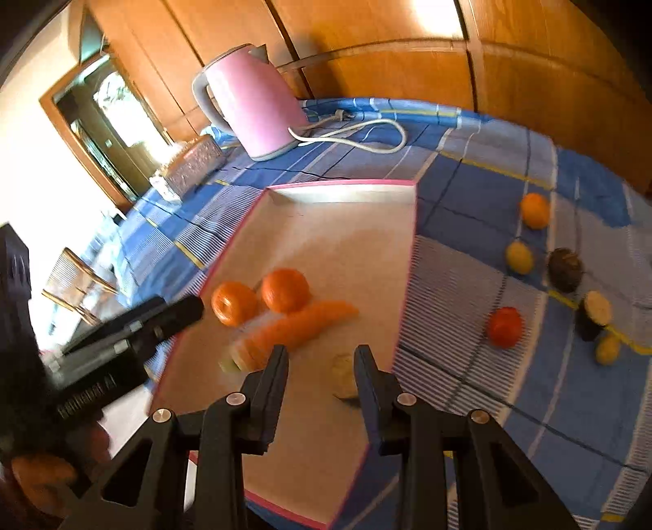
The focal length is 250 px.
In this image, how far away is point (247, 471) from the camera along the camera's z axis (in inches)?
5.93

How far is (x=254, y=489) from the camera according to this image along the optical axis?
5.53 inches

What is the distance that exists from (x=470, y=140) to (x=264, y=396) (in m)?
0.398

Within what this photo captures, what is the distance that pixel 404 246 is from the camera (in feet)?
0.725

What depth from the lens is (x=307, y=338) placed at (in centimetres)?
19.2

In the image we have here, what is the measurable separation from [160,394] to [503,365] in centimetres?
29.4

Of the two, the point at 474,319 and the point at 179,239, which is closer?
the point at 474,319

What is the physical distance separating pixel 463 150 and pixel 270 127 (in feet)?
1.098

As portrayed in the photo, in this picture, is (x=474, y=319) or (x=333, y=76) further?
(x=333, y=76)

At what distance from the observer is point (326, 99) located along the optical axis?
460 mm

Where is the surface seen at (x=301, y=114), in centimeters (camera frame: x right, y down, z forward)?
(-3.8, -33.8, 41.4)

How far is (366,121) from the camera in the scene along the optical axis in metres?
0.412

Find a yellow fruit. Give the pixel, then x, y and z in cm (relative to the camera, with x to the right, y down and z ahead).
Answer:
(520,257), at (17.1, -2.3, 16.5)

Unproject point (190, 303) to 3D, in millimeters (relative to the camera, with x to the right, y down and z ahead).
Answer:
(-80, 11, 139)

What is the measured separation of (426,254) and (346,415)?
0.153 m

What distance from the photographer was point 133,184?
298.8cm

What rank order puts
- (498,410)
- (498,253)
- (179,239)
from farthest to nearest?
(179,239) > (498,253) > (498,410)

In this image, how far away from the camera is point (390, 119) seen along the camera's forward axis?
0.405 metres

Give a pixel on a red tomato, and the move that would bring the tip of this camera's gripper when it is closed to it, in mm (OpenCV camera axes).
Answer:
[505,326], offset (128, -7, 10)
